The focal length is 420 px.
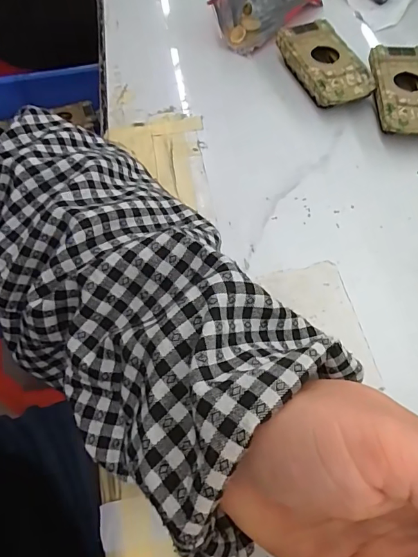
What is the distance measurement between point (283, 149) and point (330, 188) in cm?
5.1

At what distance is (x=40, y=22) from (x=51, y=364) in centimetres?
77.2

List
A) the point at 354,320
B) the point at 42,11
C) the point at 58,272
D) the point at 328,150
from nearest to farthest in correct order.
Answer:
the point at 58,272 → the point at 354,320 → the point at 328,150 → the point at 42,11

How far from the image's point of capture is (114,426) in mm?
184

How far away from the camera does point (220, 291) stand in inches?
6.15

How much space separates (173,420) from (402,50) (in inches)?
13.93

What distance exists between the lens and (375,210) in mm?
289

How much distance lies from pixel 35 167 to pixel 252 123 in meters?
0.186

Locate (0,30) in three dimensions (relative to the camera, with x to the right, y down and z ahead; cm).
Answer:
(-36.7, -44.8, 80.9)

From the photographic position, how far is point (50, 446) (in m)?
0.408

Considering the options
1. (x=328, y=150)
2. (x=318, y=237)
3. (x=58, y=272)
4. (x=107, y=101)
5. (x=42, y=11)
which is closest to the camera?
(x=58, y=272)

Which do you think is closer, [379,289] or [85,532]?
[379,289]

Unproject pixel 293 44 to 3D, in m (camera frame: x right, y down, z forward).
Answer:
(0.073, -0.199, 0.345)

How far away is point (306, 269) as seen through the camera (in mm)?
270

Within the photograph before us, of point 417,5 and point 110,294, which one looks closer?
point 110,294

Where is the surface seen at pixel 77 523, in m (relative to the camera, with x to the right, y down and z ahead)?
(-0.113, 0.219, 0.396)

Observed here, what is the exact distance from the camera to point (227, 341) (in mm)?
155

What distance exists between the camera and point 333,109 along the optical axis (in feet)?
1.107

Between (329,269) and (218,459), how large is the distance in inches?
6.93

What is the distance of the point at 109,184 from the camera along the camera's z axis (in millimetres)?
244

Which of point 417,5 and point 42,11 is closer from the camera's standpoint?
point 417,5

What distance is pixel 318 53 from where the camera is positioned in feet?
1.112

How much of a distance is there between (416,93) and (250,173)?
0.148 meters
